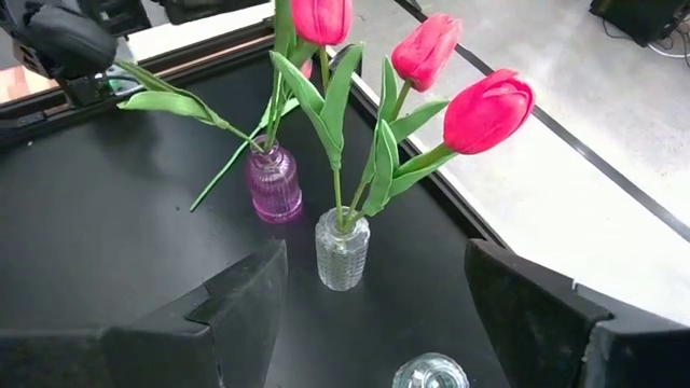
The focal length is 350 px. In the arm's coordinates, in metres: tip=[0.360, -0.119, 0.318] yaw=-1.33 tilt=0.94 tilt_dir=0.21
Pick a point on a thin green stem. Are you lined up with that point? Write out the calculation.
Thin green stem: pixel (408, 82)
Where the gripper would land if it went straight down: (351, 374)
Error right in the image ≈ 0.025 m
Error up in the image ≈ 0.130 m
Image right, in the arm's axes = (cos(yaw), sin(yaw)) = (cos(-1.33), sin(-1.33)) = (0.238, -0.971)
Image up, in the arm's axes = (-sin(yaw), cos(yaw)) = (0.971, 0.238)
Move = error right * image right + error up * image up = 0.025 * (0.238, -0.971) + 0.130 * (0.971, 0.238) = (0.132, 0.007) m
Target = tip + move = (0.360, -0.119) + (0.132, 0.007) = (0.492, -0.112) m
Length of the move = sqrt(0.132^2 + 0.007^2) = 0.132 m
Lined up (within 0.02 m)? 0.132 >= 0.02, so no
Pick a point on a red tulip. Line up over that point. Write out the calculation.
Red tulip: pixel (490, 109)
Where the gripper would land if it went straight down: (351, 374)
Error right in the image ≈ 0.050 m
Error up in the image ≈ 0.070 m
Image right, in the arm's axes = (cos(yaw), sin(yaw)) = (cos(-1.33), sin(-1.33)) = (0.238, -0.971)
Image up, in the arm's axes = (-sin(yaw), cos(yaw)) = (0.971, 0.238)
Move = error right * image right + error up * image up = 0.050 * (0.238, -0.971) + 0.070 * (0.971, 0.238) = (0.080, -0.032) m
Target = tip + move = (0.360, -0.119) + (0.080, -0.032) = (0.440, -0.151) m
Length of the move = sqrt(0.080^2 + (-0.032)^2) = 0.086 m
Lined up already (within 0.02 m)? 0.086 >= 0.02, so no
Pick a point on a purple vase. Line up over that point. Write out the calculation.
Purple vase: pixel (272, 166)
Where the gripper would land if it went straight down: (351, 374)
Error right in the image ≈ -0.094 m
Error up in the image ≈ 0.197 m
Image right, in the arm's axes = (cos(yaw), sin(yaw)) = (cos(-1.33), sin(-1.33)) = (0.238, -0.971)
Image up, in the arm's axes = (-sin(yaw), cos(yaw)) = (0.971, 0.238)
Move = error right * image right + error up * image up = -0.094 * (0.238, -0.971) + 0.197 * (0.971, 0.238) = (0.169, 0.138) m
Target = tip + move = (0.360, -0.119) + (0.169, 0.138) = (0.529, 0.019) m
Length of the move = sqrt(0.169^2 + 0.138^2) = 0.218 m
Lined up already (within 0.02 m)? 0.218 >= 0.02, so no
